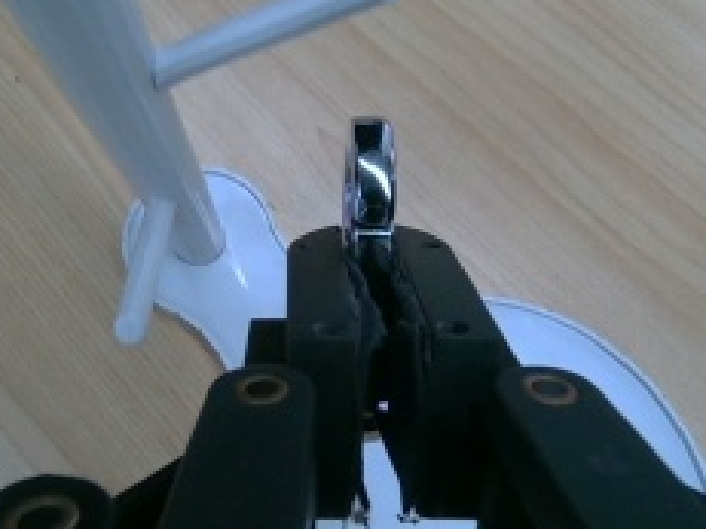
> Could you estimate how far the white post @ (74, 47) is from the camera in inches?
around 4.4 inches
> Relative to the camera, is the point at (169, 157) farther off than the point at (178, 77)? True or false?
true
> Estimate the distance from the camera to the point at (392, 273). Report lengths in inches.
around 4.0 inches
> Need depth of the point at (573, 166) from the camera. Report lengths in inches.
around 11.0 inches
> From where the camera is, is the point at (521, 441) the more distant one compared to the point at (291, 99)? True or false?
false
> What is the direct line distance between the white post @ (74, 47) and the point at (169, 157) in inches?
around 1.9 inches
